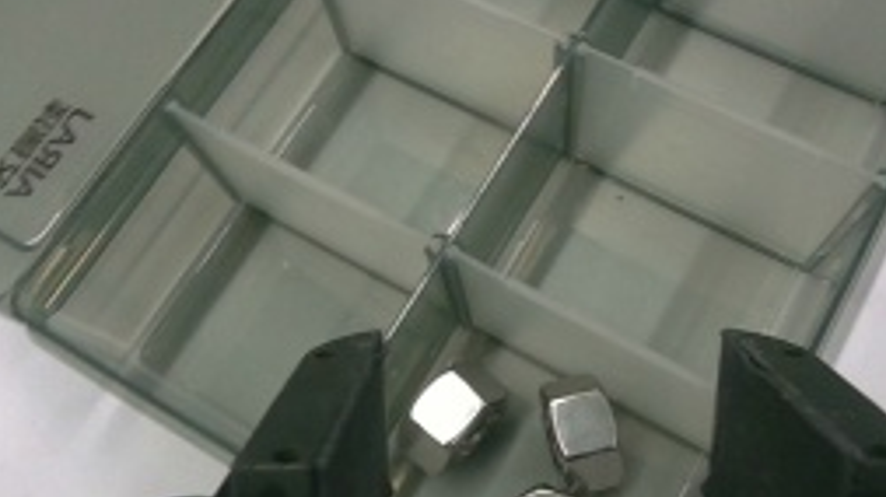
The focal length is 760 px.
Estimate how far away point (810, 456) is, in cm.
7.9
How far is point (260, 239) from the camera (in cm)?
18.2
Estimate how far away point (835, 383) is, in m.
0.086
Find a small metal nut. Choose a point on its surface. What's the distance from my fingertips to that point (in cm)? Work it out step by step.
Where the fingertips would meet: pixel (558, 387), depth ~ 11.4 cm
Small metal nut: pixel (572, 397), depth ~ 15.6 cm
Forward = object depth - fingertip depth = 15.6 - 11.4 = 4.2 cm
Right of the fingertips ~ 0.6 cm
Down from the fingertips ~ 0.5 cm
Distance = sqrt(forward**2 + right**2 + down**2) = sqrt(4.2**2 + 0.6**2 + 0.5**2) = 4.3 cm
